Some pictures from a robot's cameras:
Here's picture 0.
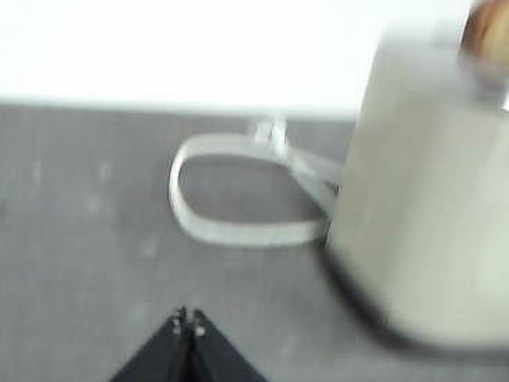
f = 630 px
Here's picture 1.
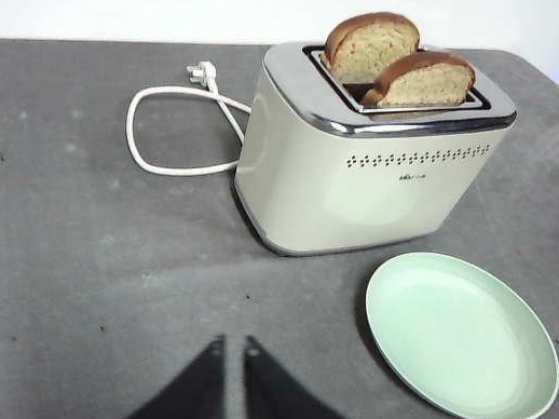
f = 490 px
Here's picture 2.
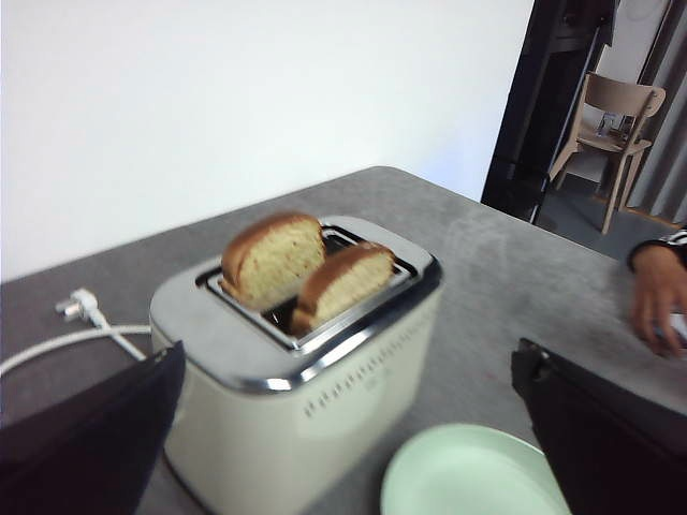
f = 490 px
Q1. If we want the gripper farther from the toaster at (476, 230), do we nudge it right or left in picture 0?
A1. left

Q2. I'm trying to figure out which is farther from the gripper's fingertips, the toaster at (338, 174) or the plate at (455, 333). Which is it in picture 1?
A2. the plate

